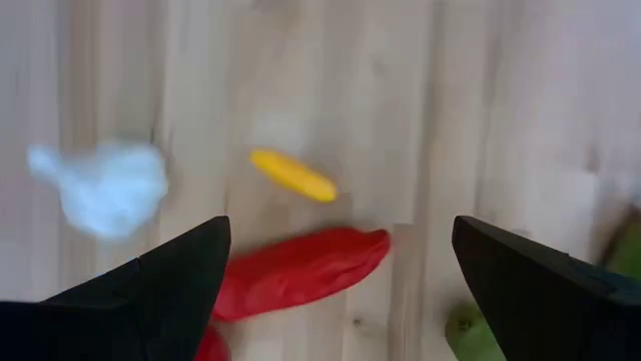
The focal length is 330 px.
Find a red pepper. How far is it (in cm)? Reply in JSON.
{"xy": [303, 269], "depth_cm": 19.9}
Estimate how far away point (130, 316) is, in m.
0.058
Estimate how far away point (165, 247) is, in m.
0.080
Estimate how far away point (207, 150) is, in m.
0.221
